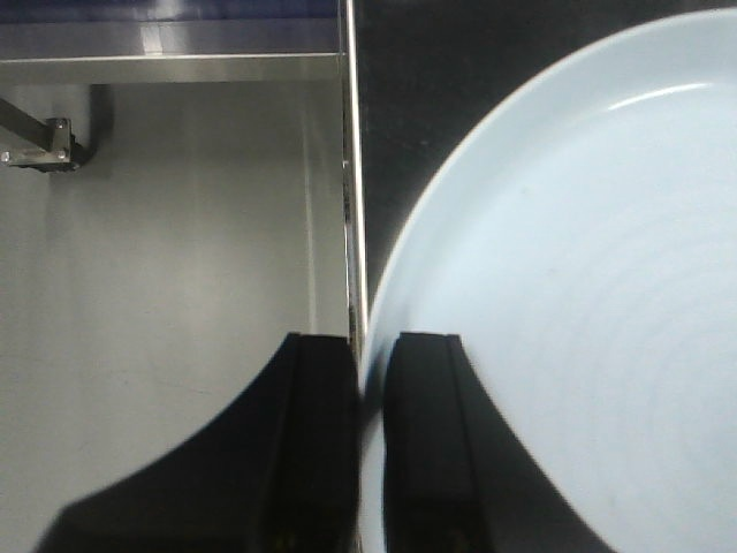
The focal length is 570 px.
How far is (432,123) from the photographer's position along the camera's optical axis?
185mm

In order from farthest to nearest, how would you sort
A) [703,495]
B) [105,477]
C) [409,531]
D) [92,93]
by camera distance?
[92,93] > [105,477] > [703,495] > [409,531]

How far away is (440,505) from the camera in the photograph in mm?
74

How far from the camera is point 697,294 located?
0.482ft

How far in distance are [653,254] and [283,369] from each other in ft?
0.337

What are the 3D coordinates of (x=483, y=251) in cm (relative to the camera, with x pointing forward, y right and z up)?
(14.8, 3.3, 0.0)

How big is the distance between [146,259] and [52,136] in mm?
260

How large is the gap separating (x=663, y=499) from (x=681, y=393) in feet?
0.084

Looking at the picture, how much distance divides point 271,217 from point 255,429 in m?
0.919

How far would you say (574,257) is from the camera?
14.9 centimetres

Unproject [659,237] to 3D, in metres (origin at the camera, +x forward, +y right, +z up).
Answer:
(0.150, 0.079, 0.003)

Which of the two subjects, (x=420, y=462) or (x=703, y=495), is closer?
(x=420, y=462)

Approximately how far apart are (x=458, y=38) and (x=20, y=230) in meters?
1.010

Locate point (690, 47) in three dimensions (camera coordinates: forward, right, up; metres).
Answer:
(0.149, 0.086, 0.052)

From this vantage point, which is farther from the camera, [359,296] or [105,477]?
[105,477]

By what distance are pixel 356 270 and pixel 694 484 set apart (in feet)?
0.336

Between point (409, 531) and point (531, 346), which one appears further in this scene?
point (531, 346)

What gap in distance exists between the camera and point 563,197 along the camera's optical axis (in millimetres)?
152

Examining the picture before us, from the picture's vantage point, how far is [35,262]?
993 mm

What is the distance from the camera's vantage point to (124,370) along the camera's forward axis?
3.138ft

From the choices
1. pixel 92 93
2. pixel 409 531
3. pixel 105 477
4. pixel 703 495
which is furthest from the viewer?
pixel 92 93

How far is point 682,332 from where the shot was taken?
14.6cm

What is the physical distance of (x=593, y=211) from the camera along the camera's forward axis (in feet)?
0.497
